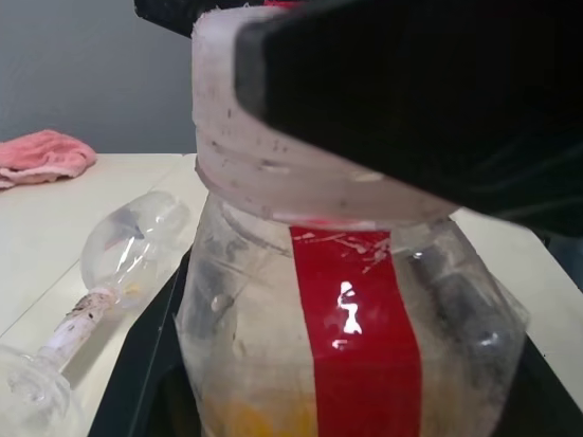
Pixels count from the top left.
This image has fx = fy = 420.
(1) What depth does the camera see pixel <210, 426> at?
Solution: Approximately 6.2 centimetres.
(2) What depth does the camera see pixel <461, 94> at?
Solution: Approximately 4.6 centimetres.
(3) What depth does the camera see pixel <487, 283> at?
Solution: Approximately 6.8 centimetres.
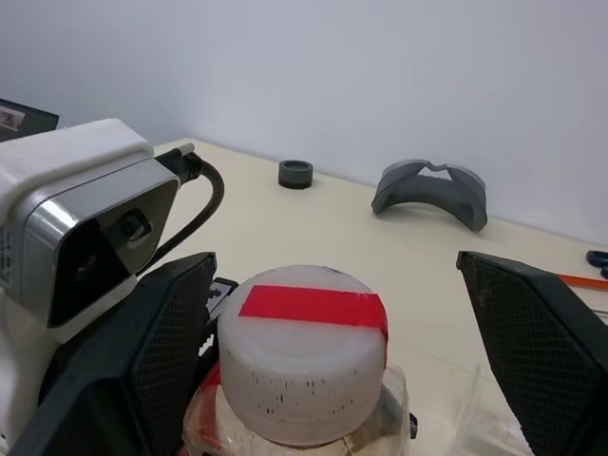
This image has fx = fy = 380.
(4) What depth does the camera see the red-and-white cap @ <302, 367> at?
Solution: Approximately 8.1 centimetres.
(5) What depth does the camera see pixel <244, 315> at?
Solution: Approximately 9.5 centimetres.
(6) What depth does the camera see pixel <367, 337> at?
Solution: Approximately 9.0 centimetres.
